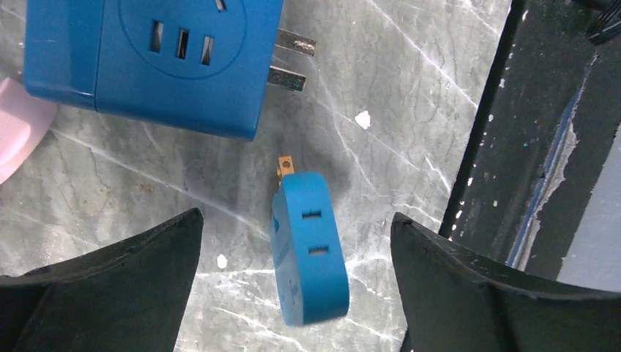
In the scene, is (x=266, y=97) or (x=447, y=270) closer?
(x=447, y=270)

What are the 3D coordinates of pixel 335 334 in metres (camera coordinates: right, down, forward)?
(0.016, 0.101, 0.204)

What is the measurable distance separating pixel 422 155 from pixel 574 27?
0.124 meters

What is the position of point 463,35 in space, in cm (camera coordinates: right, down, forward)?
(8.4, -7.8, 17.2)

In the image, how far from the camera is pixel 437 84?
17.6 cm

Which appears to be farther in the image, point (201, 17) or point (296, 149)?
point (296, 149)

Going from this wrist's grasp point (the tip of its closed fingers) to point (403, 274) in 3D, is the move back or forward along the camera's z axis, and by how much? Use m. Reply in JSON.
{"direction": "back", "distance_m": 0.023}

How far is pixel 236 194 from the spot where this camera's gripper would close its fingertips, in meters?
0.034

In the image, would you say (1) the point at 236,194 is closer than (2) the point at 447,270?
No

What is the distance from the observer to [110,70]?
80 millimetres

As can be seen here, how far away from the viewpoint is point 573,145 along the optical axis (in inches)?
8.39

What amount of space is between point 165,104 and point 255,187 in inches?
3.16

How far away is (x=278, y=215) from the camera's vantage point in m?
0.128

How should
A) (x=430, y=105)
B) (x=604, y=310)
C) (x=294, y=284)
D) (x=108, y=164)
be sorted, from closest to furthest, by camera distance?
(x=604, y=310) < (x=294, y=284) < (x=108, y=164) < (x=430, y=105)

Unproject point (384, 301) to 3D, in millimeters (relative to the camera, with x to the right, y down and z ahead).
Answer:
(50, 82, 209)

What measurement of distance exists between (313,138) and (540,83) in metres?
0.151

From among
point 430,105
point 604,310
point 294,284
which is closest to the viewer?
point 604,310

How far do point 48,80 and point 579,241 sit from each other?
1.089ft

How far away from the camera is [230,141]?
15.2cm

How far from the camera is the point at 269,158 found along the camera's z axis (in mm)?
160

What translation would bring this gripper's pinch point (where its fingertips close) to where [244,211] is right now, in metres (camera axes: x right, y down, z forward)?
(-0.027, 0.000, 0.014)

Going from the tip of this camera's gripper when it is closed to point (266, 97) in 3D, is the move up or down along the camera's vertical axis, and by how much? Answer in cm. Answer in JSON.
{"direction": "up", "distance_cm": 5.6}

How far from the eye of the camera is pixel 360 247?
0.191m

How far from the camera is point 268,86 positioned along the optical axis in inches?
5.90

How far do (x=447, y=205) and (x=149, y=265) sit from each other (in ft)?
0.566

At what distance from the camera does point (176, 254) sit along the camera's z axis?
0.116 meters

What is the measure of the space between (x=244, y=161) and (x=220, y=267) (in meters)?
0.059
